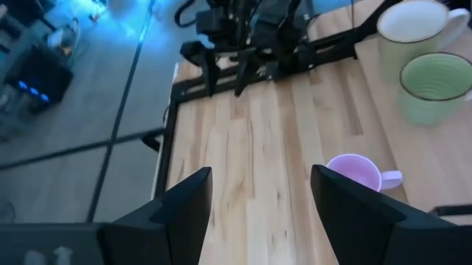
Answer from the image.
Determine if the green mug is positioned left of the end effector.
No
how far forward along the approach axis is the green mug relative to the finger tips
0.279 meters
